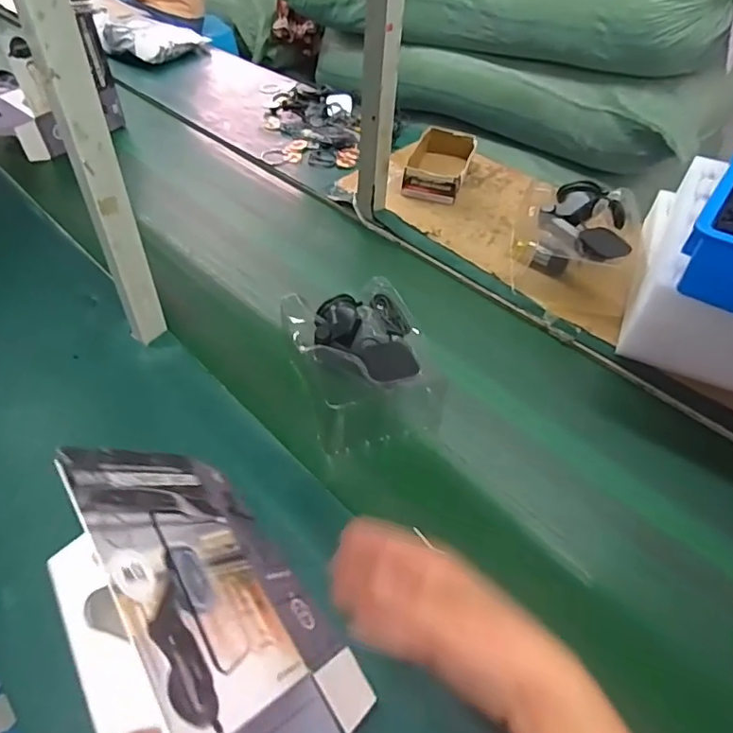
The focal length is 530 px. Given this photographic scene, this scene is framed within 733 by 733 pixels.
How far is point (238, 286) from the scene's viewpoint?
85.1 cm

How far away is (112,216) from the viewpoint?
22.38 inches

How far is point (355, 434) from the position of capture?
0.643m

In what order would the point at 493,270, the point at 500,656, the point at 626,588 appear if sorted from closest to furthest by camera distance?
the point at 500,656
the point at 626,588
the point at 493,270

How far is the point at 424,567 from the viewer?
1.295 feet

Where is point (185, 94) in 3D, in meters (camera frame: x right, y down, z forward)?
(-0.519, -0.783, 1.443)

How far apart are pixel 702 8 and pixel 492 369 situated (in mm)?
1121

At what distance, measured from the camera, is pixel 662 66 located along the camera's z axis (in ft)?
4.676

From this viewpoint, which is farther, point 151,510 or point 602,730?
point 151,510

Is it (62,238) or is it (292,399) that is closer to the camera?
(292,399)

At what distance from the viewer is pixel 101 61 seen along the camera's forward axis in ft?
3.446

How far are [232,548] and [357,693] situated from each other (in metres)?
0.151

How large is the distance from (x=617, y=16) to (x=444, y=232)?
945 millimetres

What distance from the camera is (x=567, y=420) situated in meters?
0.804

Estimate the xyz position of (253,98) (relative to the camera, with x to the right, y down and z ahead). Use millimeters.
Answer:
(-281, -661, 1257)

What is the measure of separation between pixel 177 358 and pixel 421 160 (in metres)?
0.646

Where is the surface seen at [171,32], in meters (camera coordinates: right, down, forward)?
(-0.564, -0.967, 1.439)

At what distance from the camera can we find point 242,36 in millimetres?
2214

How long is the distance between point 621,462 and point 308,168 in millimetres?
757

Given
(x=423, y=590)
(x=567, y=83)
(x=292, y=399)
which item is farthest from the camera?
(x=567, y=83)

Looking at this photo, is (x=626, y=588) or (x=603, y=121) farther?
(x=603, y=121)

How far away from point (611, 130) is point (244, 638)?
1.654 metres

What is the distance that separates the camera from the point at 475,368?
817 mm
